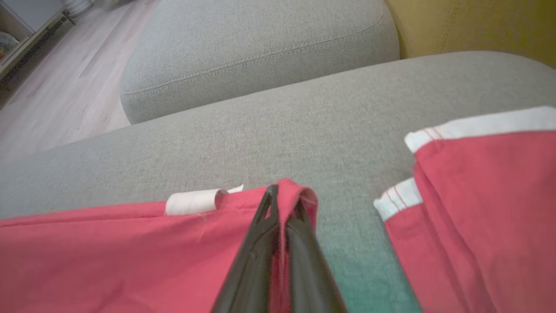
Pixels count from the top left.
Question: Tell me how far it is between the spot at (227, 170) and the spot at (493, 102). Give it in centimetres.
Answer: 23.1 centimeters

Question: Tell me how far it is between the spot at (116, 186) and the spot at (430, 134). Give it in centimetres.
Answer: 27.6 centimeters

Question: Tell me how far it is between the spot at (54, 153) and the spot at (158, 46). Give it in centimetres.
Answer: 28.4 centimeters

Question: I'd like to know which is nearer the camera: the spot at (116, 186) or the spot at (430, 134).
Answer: The spot at (430, 134)

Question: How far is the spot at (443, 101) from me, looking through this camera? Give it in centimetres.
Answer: 17.9 centimeters

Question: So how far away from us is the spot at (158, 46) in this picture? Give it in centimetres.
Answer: 44.1 centimeters

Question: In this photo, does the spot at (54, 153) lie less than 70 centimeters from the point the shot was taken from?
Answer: Yes

